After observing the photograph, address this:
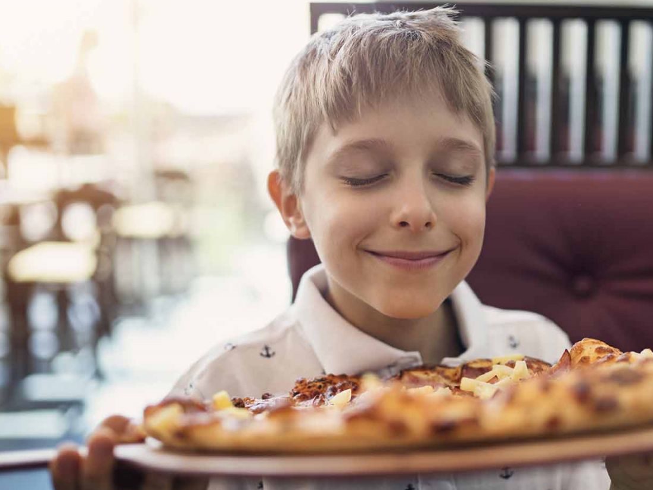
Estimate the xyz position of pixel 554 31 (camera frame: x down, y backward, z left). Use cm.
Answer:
(-33, -122, -35)

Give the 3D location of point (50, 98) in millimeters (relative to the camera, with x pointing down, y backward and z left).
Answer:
(-1061, -5985, 1993)

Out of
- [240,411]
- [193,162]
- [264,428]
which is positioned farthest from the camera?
[193,162]

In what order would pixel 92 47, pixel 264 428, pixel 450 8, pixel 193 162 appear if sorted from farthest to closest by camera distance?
pixel 193 162, pixel 92 47, pixel 450 8, pixel 264 428

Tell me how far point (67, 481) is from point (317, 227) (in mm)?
364

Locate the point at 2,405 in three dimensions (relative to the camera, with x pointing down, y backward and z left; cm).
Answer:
(71, -368, 144)

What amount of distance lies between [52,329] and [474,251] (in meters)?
4.05

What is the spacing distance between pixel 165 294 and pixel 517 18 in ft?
17.5

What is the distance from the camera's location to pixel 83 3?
645 centimetres

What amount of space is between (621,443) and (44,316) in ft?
17.7

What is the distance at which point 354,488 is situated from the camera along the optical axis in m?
0.86

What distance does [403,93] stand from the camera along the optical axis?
30.4 inches

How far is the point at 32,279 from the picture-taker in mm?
3766

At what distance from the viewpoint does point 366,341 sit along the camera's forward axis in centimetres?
88

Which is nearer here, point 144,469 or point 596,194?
point 144,469

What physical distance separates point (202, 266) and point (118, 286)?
1187 mm

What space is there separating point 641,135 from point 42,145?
4.07m

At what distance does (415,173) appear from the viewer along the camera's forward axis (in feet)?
2.39

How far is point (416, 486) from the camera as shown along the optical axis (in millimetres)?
851

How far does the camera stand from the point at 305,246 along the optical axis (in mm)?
1065

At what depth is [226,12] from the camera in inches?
239

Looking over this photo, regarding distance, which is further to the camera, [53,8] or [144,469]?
[53,8]

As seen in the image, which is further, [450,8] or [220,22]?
[220,22]
